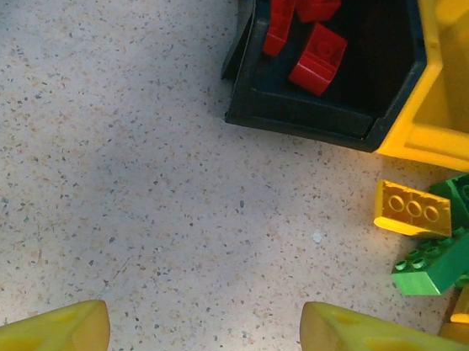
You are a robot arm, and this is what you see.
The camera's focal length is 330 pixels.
Input: Set the gripper width for the yellow brick at (x=412, y=208): how wide is it?
Output: 3.7 cm.
Input: For this image, determine the depth of the green brick at (x=427, y=268).
Output: 22.7 cm.
Input: From the green brick at (x=427, y=268), how far is the yellow brick at (x=412, y=208)?
Output: 5.0 cm.
